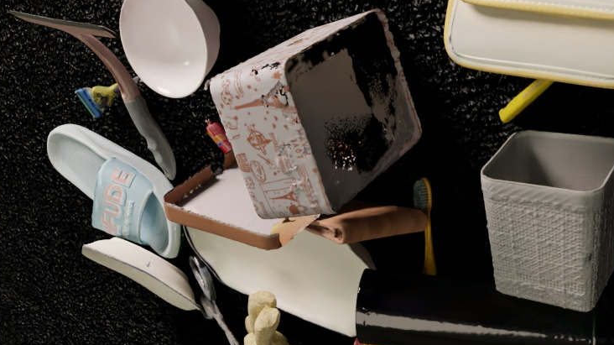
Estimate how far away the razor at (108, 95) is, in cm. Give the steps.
Opposite edges: (89, 113), (138, 76)
Actual span across the view ≈ 7.3 cm
Span in pixels = √((138 - 89)² + (113 - 76)²) = 61 px
Focal length ≈ 770 px
Depth = focal length · actual span / span in pixels = 770 · 7.3 / 61 = 92.1 cm
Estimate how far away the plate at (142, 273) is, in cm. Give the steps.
Opposite edges: (84, 245), (198, 308)
Actual span across the view ≈ 16.6 cm
Span in pixels = √((198 - 84)² + (308 - 245)²) = 130 px
Depth = focal length · actual span / span in pixels = 770 · 16.6 / 130 = 98.3 cm
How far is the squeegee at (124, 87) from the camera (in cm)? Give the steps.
Opposite edges: (13, 11), (174, 179)
Actual span across the view ≈ 26.3 cm
Span in pixels = √((174 - 13)² + (179 - 11)²) = 233 px
Depth = focal length · actual span / span in pixels = 770 · 26.3 / 233 = 86.9 cm
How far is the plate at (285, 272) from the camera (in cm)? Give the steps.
Opposite edges: (185, 232), (362, 276)
Actual span across the view ≈ 19.9 cm
Span in pixels = √((362 - 185)² + (276 - 232)²) = 182 px
Depth = focal length · actual span / span in pixels = 770 · 19.9 / 182 = 84.2 cm
